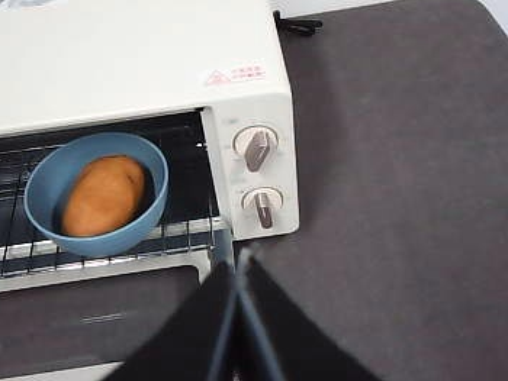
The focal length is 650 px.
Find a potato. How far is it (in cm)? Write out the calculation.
Position in the image: (103, 202)
Opposite edges: (90, 234), (122, 155)
Apparent span = sqrt((122 - 90)^2 + (234 - 155)^2) = 85 px
Actual span: about 7.4 cm
Depth = focal length * actual span / apparent span = 650 * 7.4 / 85 = 56.6 cm
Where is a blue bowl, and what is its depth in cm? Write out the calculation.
Position in the image: (51, 180)
Opposite edges: (96, 135), (96, 257)
Apparent span = 257 - 135 = 122 px
Actual span: about 11.0 cm
Depth = focal length * actual span / apparent span = 650 * 11.0 / 122 = 58.6 cm
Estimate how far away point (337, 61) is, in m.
0.860
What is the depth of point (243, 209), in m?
0.599
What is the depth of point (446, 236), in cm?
64.5
